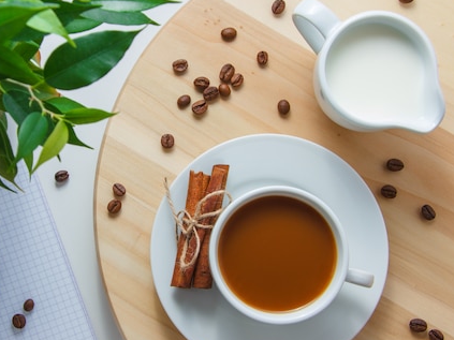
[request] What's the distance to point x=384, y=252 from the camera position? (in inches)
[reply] 26.4 in
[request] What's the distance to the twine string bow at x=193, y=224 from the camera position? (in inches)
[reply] 26.3 in
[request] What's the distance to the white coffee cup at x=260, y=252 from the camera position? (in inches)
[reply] 26.7 in
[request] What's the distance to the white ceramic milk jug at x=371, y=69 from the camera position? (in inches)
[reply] 26.5 in
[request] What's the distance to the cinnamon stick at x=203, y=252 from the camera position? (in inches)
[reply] 26.7 in
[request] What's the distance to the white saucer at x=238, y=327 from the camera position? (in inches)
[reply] 26.6 in
